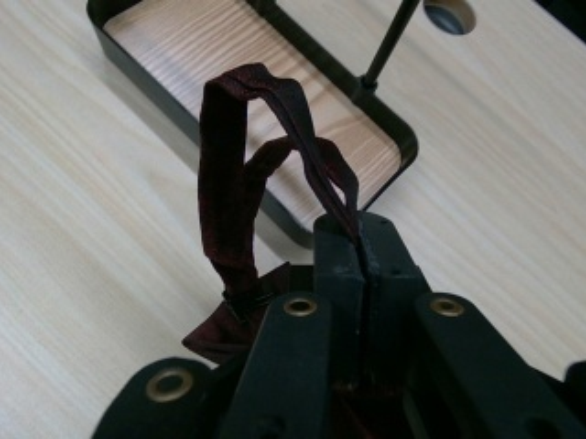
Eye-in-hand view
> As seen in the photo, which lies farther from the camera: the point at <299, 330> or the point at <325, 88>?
the point at <325, 88>
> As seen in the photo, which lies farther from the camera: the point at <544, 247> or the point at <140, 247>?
the point at <544, 247>
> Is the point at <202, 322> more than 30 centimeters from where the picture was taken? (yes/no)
no
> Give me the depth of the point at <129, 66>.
about 24.0 centimeters
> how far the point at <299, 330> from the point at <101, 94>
about 24.0 centimeters
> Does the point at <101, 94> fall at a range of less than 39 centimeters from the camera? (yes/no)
yes
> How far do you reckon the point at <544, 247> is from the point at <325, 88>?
about 19.2 centimeters
